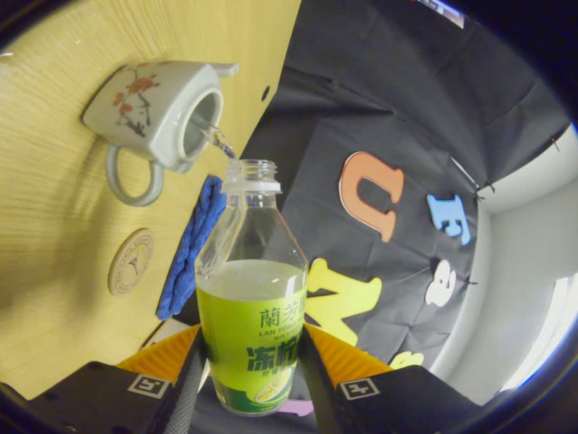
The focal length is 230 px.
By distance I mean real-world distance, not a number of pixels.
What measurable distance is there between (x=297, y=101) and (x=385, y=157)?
1.424 ft

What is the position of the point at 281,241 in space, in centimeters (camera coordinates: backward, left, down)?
(-11.0, 0.3, 1.4)

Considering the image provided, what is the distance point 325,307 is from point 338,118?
79.3cm

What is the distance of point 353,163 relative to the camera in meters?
0.800

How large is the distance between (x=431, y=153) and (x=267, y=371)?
1.256 metres

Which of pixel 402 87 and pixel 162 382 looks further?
pixel 402 87

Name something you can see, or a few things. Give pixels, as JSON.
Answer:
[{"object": "water bottle", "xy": [251, 300]}, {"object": "coaster", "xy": [130, 262]}, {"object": "lidless teapot", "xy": [153, 114]}]

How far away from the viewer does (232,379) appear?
0.094 meters

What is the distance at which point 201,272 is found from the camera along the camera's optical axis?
10.1 cm

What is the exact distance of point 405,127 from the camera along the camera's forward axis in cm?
91.4

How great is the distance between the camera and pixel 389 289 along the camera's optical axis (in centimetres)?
79.2

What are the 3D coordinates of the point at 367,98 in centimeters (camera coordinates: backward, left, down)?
(-84.2, -37.0, -59.9)

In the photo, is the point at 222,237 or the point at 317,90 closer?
the point at 222,237

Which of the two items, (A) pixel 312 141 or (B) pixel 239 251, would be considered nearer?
(B) pixel 239 251

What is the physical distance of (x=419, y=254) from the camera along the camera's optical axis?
868mm

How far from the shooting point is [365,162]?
2.689 ft

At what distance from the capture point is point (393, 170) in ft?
2.835

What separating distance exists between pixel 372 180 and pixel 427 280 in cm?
59.7
